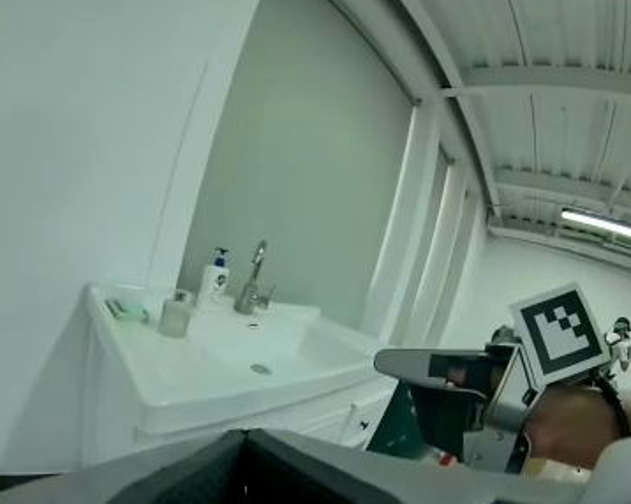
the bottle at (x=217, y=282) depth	0.750m
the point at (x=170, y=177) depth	0.683m
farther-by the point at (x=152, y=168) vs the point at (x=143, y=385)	0.392m
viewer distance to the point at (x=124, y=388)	0.262m
